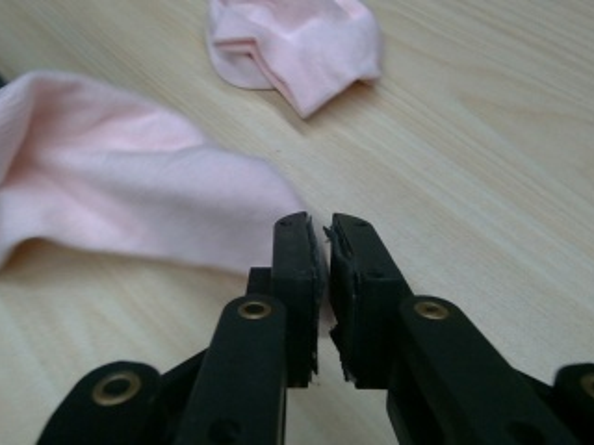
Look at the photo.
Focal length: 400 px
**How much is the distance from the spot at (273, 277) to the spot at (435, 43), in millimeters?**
178 mm

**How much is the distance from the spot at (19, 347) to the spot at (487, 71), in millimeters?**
230 mm

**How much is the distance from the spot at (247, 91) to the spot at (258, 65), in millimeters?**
13 mm

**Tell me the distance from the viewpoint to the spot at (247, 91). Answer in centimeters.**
19.2 cm

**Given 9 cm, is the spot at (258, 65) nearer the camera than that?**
no

